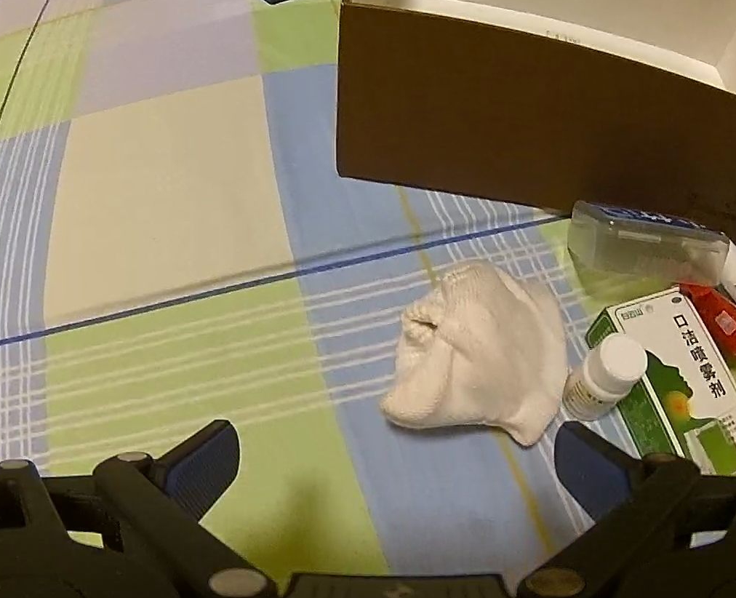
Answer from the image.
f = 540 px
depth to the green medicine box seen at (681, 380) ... 230mm
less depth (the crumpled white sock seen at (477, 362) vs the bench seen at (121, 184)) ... the crumpled white sock
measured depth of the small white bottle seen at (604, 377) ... 219mm
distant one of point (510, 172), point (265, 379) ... point (510, 172)
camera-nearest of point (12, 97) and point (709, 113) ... point (709, 113)
